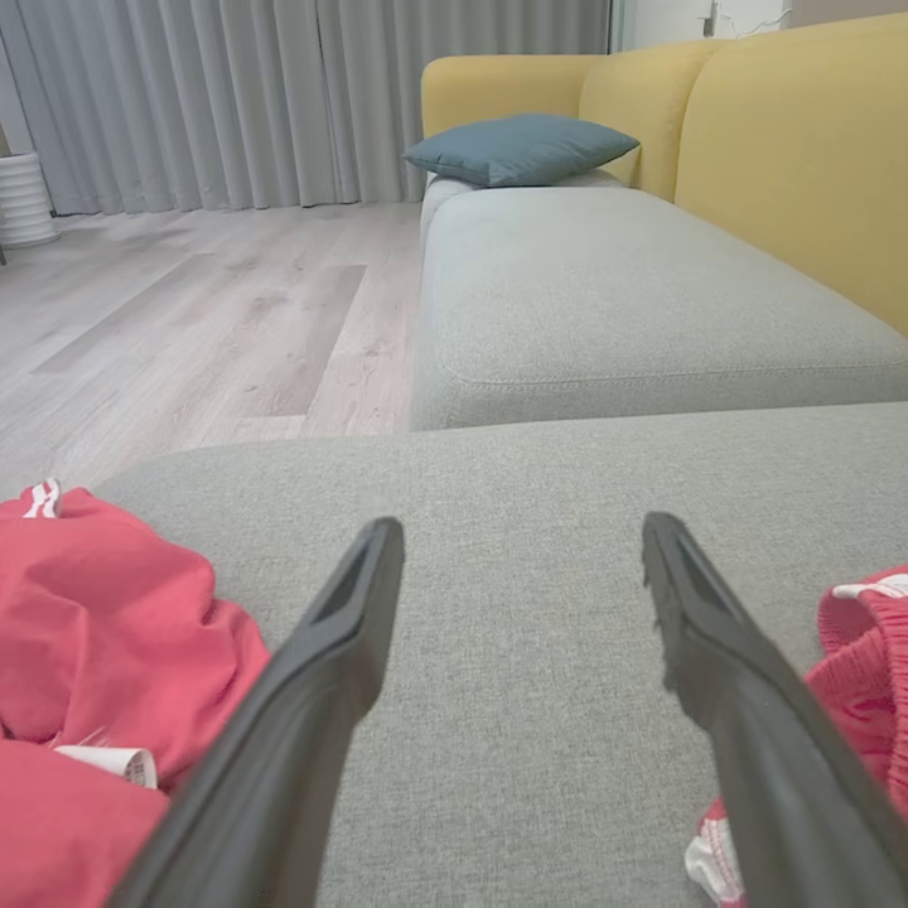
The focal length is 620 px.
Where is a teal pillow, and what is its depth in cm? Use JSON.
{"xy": [527, 149], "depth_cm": 154.2}
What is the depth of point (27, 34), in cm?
283.4
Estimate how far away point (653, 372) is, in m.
0.614
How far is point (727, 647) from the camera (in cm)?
7.6
